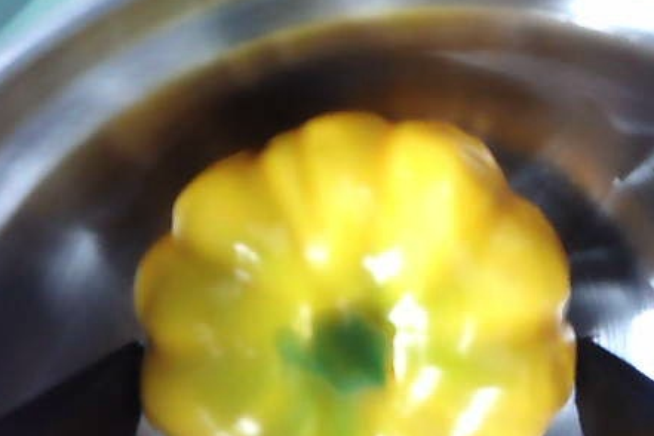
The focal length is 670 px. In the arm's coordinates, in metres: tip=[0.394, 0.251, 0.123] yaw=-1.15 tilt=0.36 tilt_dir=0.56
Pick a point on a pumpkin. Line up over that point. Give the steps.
Pumpkin: at (356, 324)
Going straight down, the gripper lands at: (364, 363)
Offset right in the image ~ 0.000 m
Offset up in the image ~ 0.012 m
Image right, in the arm's axes = (cos(yaw), sin(yaw)) = (cos(-1.15), sin(-1.15)) = (0.408, -0.913)
Image up, in the arm's axes = (-sin(yaw), cos(yaw)) = (0.913, 0.408)
Move = offset right * image right + offset up * image up = 0.000 * (0.408, -0.913) + 0.012 * (0.913, 0.408) = (0.011, 0.005) m
New position = tip + move = (0.394, 0.251) + (0.011, 0.005) = (0.405, 0.256) m
Distance to move = sqrt(0.011**2 + 0.005**2) = 0.012 m
Lined up before the move (within 0.02 m)? 0.012 < 0.02, so yes
